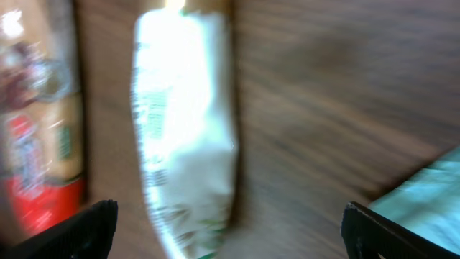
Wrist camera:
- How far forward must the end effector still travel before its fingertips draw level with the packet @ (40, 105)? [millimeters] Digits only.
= 113
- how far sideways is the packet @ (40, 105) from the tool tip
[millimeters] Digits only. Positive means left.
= 159
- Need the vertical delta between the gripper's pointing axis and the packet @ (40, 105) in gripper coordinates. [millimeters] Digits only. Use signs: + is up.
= 8
